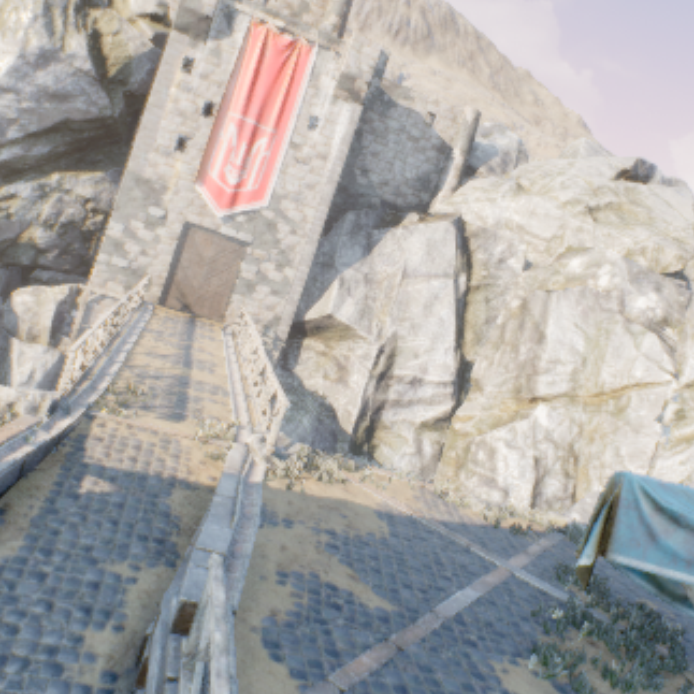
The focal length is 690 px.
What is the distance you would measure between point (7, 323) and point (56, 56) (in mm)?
11617

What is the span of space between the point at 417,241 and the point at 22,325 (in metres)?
18.4

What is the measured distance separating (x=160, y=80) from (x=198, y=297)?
9.74 meters

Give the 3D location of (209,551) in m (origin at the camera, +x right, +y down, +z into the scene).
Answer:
(-1.69, 2.53, 9.08)

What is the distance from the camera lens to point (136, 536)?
11382 millimetres

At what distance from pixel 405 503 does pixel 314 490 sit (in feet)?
7.19

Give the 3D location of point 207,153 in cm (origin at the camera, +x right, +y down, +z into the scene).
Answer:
(-618, -879, 3094)

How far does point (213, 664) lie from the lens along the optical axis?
18.8 feet

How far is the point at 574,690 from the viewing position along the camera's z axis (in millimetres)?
9467

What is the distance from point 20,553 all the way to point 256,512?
348 cm

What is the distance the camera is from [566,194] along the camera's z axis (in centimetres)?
3357

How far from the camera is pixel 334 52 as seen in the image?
102ft

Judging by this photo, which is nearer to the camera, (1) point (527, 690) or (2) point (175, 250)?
(1) point (527, 690)

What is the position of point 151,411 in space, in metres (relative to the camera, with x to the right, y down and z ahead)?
(-4.21, 1.35, 15.63)

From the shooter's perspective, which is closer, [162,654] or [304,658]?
[162,654]

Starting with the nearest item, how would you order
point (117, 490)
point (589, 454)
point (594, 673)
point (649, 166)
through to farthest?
point (594, 673), point (117, 490), point (589, 454), point (649, 166)

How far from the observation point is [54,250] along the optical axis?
3175 cm

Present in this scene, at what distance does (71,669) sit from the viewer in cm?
876

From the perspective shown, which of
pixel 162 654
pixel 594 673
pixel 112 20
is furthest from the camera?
pixel 112 20

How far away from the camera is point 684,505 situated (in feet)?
26.1

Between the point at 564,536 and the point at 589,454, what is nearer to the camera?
the point at 564,536

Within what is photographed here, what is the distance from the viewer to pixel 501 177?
3649 cm

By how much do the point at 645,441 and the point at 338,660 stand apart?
20019mm
